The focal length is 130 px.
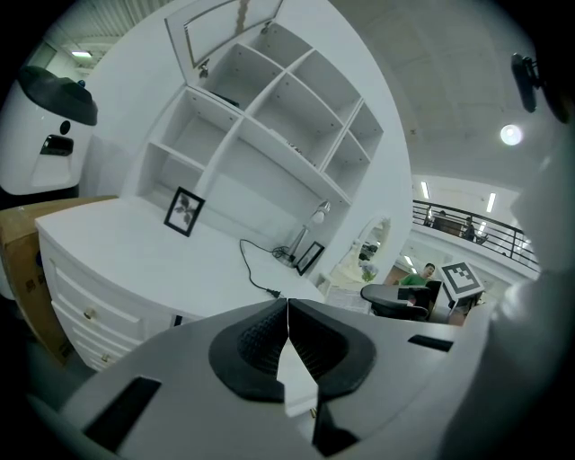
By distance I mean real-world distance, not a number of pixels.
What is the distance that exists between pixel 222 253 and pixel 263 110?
77.6 centimetres

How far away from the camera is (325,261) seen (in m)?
1.136

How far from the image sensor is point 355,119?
72.6 centimetres

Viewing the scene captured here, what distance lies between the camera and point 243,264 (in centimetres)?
50.7

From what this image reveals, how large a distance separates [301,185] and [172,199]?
74.8 cm

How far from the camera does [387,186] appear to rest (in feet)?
3.824

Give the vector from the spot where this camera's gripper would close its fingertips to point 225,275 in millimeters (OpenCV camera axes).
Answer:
(-188, 79, 265)

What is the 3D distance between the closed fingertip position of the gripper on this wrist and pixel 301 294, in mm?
469

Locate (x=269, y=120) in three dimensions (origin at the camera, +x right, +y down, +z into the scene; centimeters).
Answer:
(-9.3, -62.1, 63.8)

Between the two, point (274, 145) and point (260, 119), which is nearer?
point (274, 145)

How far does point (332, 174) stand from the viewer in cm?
89.0

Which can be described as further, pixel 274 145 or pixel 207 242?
pixel 274 145

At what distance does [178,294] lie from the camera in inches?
8.37

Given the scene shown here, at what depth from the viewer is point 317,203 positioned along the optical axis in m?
0.926

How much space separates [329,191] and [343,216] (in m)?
0.166

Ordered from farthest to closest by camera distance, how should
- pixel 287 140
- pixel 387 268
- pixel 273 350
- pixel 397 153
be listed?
1. pixel 387 268
2. pixel 397 153
3. pixel 287 140
4. pixel 273 350

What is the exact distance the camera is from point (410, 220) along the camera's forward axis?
1.644 m

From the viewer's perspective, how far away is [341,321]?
0.067 m

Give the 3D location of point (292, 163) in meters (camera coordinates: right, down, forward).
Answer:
(0.030, -0.340, 0.644)

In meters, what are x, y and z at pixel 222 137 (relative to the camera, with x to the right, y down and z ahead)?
(-0.330, -0.486, 0.580)

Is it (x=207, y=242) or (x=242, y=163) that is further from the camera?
(x=242, y=163)

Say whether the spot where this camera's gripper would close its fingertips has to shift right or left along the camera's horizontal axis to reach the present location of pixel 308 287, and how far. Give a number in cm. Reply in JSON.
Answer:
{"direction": "right", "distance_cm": 10.0}

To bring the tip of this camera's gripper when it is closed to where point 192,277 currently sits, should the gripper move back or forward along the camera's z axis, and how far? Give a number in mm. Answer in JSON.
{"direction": "forward", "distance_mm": 173}

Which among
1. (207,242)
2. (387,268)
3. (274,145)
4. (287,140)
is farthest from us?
(387,268)

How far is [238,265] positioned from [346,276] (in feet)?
3.119

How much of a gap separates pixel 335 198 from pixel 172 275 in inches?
32.01

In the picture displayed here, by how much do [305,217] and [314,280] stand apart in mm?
595
